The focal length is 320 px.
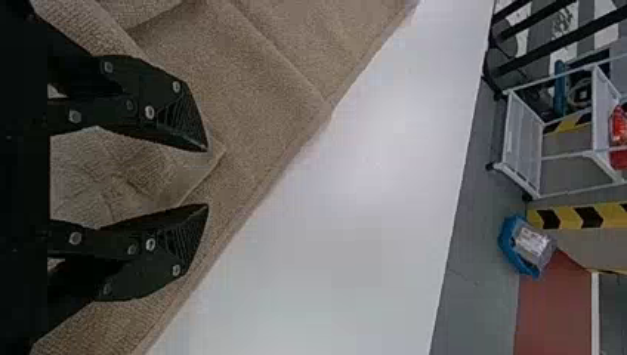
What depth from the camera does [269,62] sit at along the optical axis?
0.252 meters

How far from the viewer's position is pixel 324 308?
0.256 metres

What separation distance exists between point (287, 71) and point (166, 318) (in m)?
0.194

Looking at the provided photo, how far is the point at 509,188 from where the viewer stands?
188.5 centimetres

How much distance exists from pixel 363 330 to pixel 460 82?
0.323 meters

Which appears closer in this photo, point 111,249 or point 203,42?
point 111,249

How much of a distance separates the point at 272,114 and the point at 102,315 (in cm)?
16.7

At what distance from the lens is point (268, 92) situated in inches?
9.84

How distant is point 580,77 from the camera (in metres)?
2.066

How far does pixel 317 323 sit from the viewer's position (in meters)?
0.250

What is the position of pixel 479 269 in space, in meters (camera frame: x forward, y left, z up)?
(1.613, -0.816, -0.474)

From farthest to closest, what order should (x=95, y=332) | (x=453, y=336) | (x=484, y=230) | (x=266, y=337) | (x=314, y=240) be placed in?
(x=484, y=230)
(x=453, y=336)
(x=314, y=240)
(x=266, y=337)
(x=95, y=332)

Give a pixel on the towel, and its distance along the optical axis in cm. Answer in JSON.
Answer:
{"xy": [274, 96], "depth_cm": 25.2}

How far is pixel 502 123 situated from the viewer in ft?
6.441

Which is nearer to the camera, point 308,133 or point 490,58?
point 308,133

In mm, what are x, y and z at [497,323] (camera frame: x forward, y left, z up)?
(1610, -907, -744)

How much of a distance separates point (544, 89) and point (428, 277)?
8.757ft

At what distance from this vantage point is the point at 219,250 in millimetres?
214
